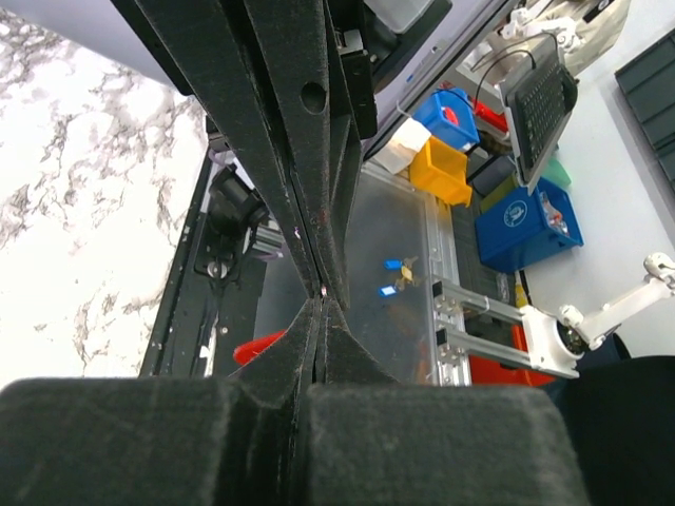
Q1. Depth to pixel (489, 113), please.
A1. That's 1360 mm.

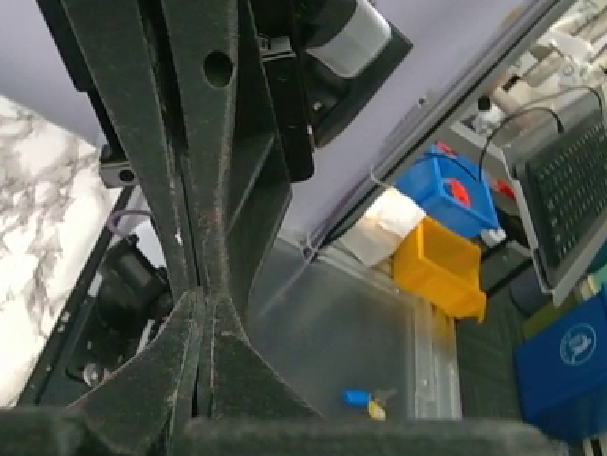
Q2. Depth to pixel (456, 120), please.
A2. That's 825 mm.

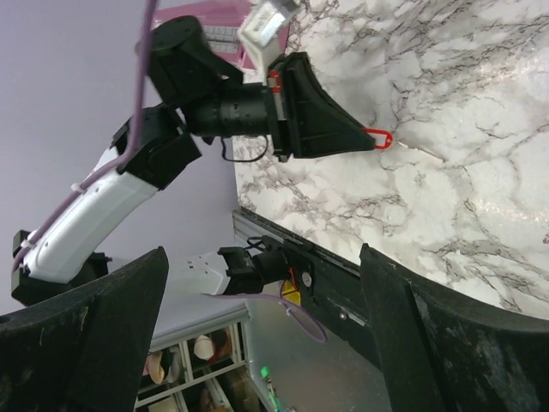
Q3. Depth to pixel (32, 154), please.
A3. That's 689 mm.

